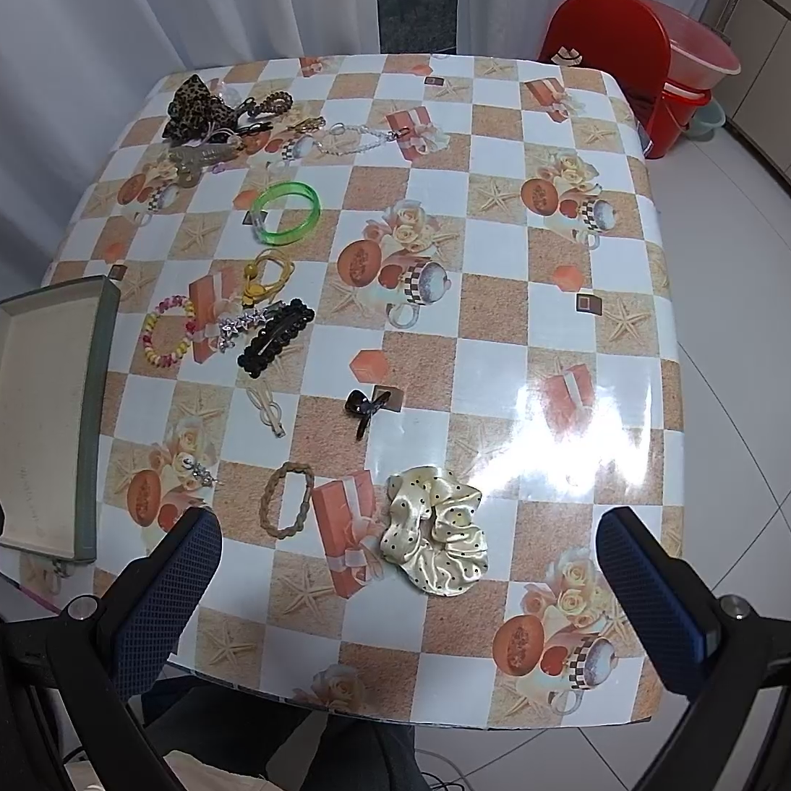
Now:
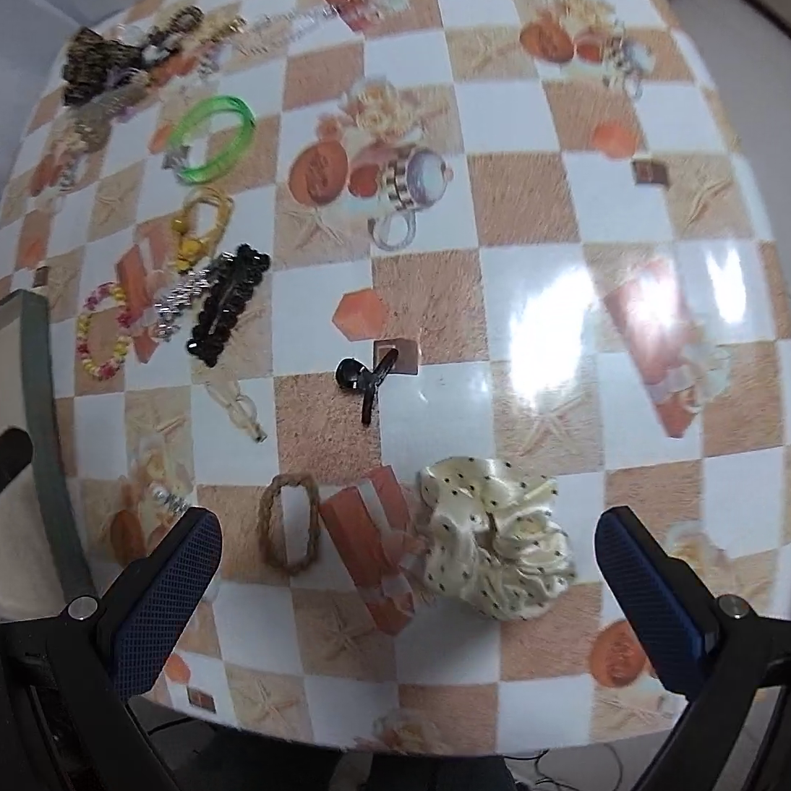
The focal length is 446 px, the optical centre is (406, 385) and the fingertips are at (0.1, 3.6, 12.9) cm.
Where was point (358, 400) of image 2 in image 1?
[356, 421]
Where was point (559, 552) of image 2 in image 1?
[478, 545]
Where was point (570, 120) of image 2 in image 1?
[540, 259]
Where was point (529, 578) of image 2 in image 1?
[454, 560]
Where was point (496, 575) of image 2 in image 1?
[430, 556]
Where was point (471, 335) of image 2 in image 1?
[442, 393]
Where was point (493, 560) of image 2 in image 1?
[430, 546]
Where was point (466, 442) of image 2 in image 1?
[425, 462]
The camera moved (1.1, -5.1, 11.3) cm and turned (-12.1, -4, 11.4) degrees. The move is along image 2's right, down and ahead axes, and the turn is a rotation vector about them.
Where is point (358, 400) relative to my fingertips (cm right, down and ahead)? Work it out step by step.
Same point in image 1: (356, 421)
Lens distortion: small
Corrected for the turn = (356, 421) rotated by (12.1, 4, -11.4) degrees = (386, 333)
Parallax in y = 333 − 400 = -67 px
Pixels from centre = 333 − 385 = -52 px
Depth = (focal length × move down − pixels from centre × move ahead) ÷ parallax = (446 × (-5.1) − (-52) × 11.3) ÷ (-67) = (-2274.6 − (-587.6)) ÷ (-67) = -1687 ÷ (-67) = 25.2 cm
Right of the camera = (x − centre x) × depth ÷ focal length = (358 − 406) × 25.2 ÷ 446 = -2.7 cm
Down from the camera = (y − centre y) × depth ÷ focal length = (400 − 385) × 25.2 ÷ 446 = 0.8 cm
Offset = (right, down, depth) − fingertips = (-2.7, 0.8, 25.2) − (0.1, 3.6, 12.9) = (-2.8, -2.8, 12.3) cm
Between the fingers? no
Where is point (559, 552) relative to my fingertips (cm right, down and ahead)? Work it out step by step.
Same point in image 1: (478, 545)
Lens distortion: significant, but it mostly cancels in the depth
Corrected for the turn = (478, 545) rotated by (12.1, 4, -11.4) degrees = (526, 427)
Parallax in y = 427 − 552 = -125 px
Pixels from centre = 427 − 385 = 42 px
Depth = (focal length × move down − pixels from centre × move ahead) ÷ parallax = (446 × (-5.1) − 42 × 11.3) ÷ (-125) = (-2274.6 − 474.6) ÷ (-125) = -2749.2 ÷ (-125) = 22.0 cm
Right of the camera ≈ 8.2 cm
Down from the camera ≈ 9.0 cm
Offset = (right, down, depth) − fingertips = (8.2, 9.0, 22.0) − (0.1, 3.6, 12.9) = (8.1, 5.4, 9.1) cm
Between the fingers? no
